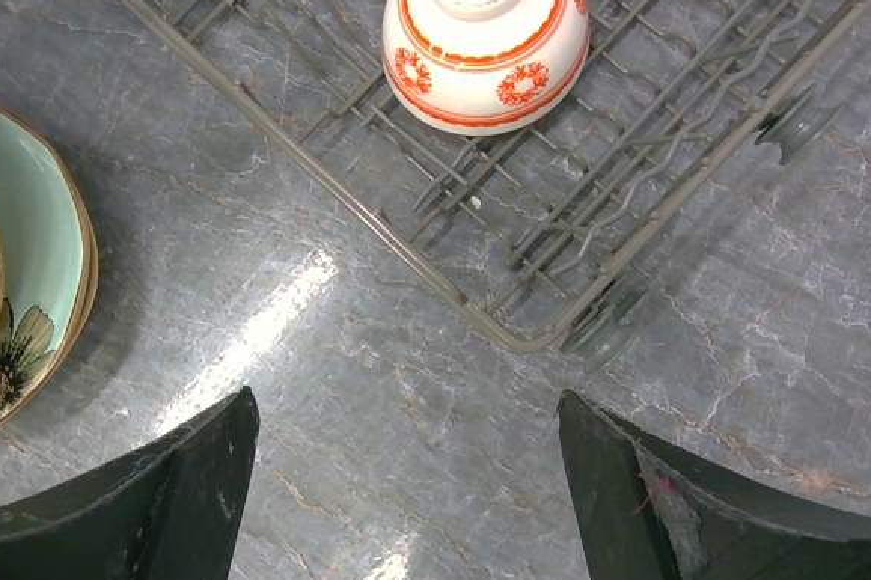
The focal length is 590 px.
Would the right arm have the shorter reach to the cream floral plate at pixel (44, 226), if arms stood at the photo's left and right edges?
no
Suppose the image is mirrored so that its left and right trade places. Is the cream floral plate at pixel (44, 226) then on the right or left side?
right
